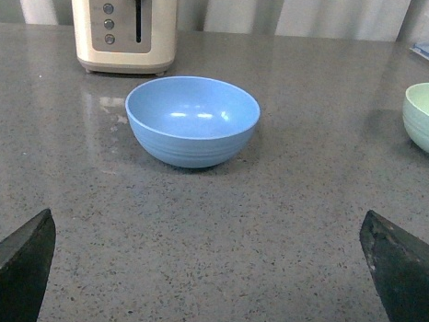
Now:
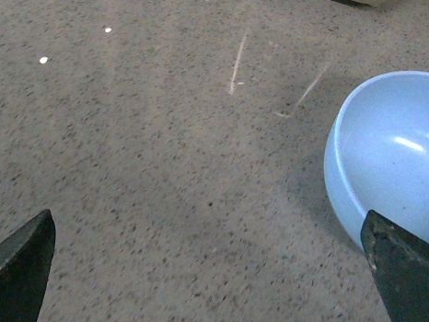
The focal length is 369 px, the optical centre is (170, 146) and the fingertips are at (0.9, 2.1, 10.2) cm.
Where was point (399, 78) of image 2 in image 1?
[154, 84]
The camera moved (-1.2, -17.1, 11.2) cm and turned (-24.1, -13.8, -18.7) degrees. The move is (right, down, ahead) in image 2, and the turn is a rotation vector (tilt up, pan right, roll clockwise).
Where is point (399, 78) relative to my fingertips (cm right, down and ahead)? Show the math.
Match in image 1: (154, 84)
Lens distortion: small
Without the rotation = (154, 84) rotated by (24.1, 13.8, 18.7) degrees = (304, -88)
Shift in y = -88 − 78 = -166 px
Pixels from centre = -88 − 146 = -234 px
Depth = (focal length × move down − pixels from centre × move ahead) / shift = (369 × (-17.1) − (-234) × 11.2) / (-166) = (-6309.9 − (-2620.8)) / (-166) = -3689.1 / (-166) = 22.2 cm
Right of the camera ≈ 14.0 cm
Down from the camera ≈ -4.1 cm
From the fingertips = (right, down, depth) − fingertips = (14.0, -4.1, 22.2) − (0.9, 2.1, 10.2) = (13.1, -6.2, 12.0) cm
Between the fingers? no
